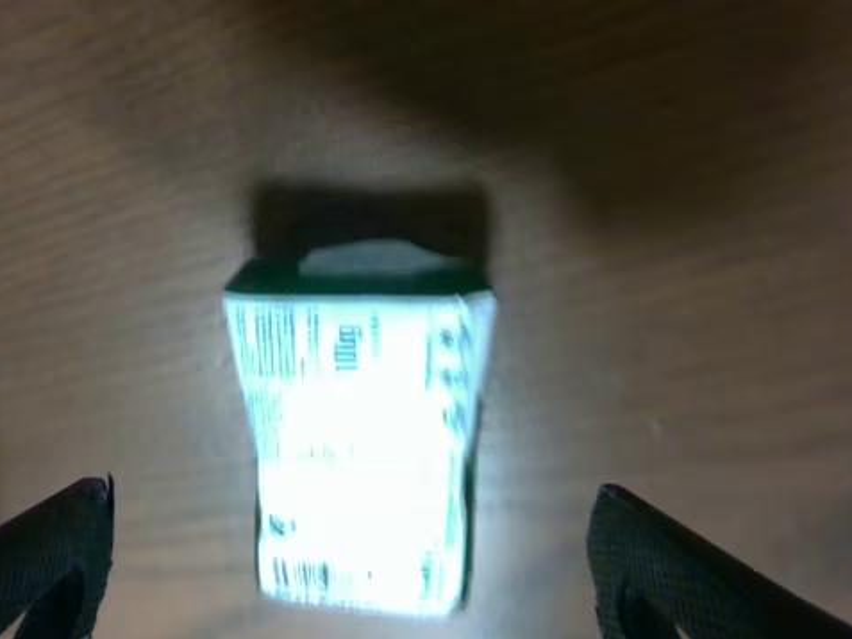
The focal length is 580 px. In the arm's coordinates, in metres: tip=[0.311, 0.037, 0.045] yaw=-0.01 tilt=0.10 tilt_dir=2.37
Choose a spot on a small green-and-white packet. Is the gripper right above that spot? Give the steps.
Small green-and-white packet: pixel (358, 438)
Where the gripper would land: (359, 433)
Error right in the picture ≈ 0.000 m
Error up in the picture ≈ -0.001 m
Picture right, in the arm's axes = (cos(yaw), sin(yaw)) = (cos(-0.01), sin(-0.01)) = (1.000, -0.010)
Picture up, in the arm's axes = (-sin(yaw), cos(yaw)) = (0.010, 1.000)
Move = error right · picture right + error up · picture up = 0.000 · (1.000, -0.010) + (-0.001) · (0.010, 1.000) = (0.000, -0.001) m
Goal = tip + move = (0.311, 0.037) + (0.000, -0.001) = (0.311, 0.036) m
Length of the move = √(0.000² + (-0.001)²) = 0.001 m
Lined up (within 0.02 m)? 0.001 < 0.02, so yes
